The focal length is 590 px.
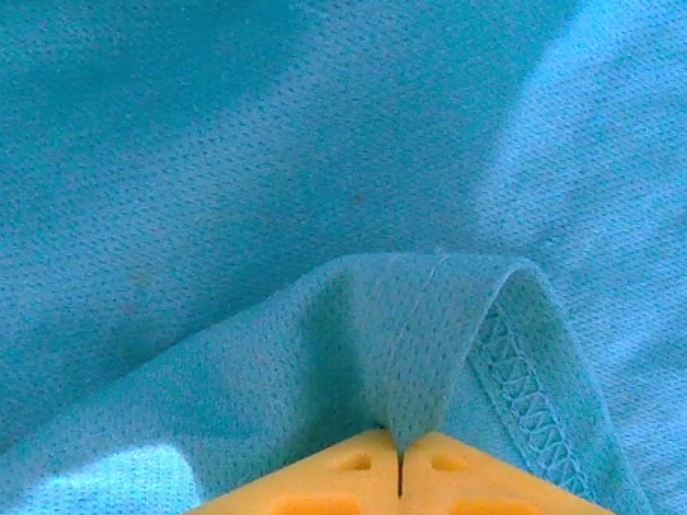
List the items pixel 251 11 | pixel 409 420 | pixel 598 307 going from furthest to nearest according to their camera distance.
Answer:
pixel 598 307 → pixel 251 11 → pixel 409 420

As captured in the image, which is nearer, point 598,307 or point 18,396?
point 18,396

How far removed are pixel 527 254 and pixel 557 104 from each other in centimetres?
3.2

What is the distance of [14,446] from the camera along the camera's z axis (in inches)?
4.20

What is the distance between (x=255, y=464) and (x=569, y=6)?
10.5cm

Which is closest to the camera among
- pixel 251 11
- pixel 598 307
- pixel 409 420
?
pixel 409 420

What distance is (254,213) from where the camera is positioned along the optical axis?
0.365 feet

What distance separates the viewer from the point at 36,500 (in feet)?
0.332

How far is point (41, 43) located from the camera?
10.2 cm

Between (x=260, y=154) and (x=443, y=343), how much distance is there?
0.048 meters

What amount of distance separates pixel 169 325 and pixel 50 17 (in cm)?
5.5

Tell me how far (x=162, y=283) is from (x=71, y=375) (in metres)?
0.023

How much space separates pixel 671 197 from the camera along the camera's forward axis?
128 millimetres

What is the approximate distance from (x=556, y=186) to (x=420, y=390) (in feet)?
0.202

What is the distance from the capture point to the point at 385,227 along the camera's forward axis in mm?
118

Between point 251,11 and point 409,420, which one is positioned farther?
point 251,11

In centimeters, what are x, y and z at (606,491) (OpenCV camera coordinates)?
(5.9, 5.3, 12.6)

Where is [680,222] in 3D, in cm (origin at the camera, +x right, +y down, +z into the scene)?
(7.7, -0.8, 12.9)

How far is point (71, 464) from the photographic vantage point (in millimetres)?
102

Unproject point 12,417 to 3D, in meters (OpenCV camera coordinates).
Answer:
(-0.059, 0.029, 0.109)

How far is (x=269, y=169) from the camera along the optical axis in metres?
0.110

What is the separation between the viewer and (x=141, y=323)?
4.31 inches

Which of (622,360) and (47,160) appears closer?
(47,160)
